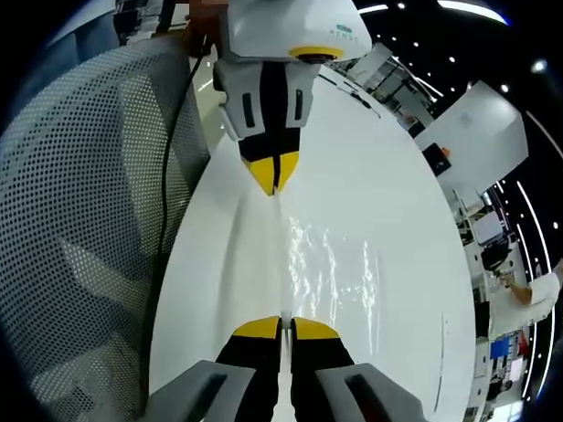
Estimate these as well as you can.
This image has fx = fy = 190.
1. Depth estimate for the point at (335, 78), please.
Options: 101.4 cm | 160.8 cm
101.4 cm
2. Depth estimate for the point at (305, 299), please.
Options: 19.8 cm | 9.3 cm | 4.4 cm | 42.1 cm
19.8 cm
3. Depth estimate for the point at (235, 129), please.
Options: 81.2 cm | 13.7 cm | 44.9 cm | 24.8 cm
13.7 cm
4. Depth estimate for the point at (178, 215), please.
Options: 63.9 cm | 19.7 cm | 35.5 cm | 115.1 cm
19.7 cm
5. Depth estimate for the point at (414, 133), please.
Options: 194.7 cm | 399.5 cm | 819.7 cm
194.7 cm
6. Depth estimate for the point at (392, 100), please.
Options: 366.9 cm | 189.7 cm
366.9 cm
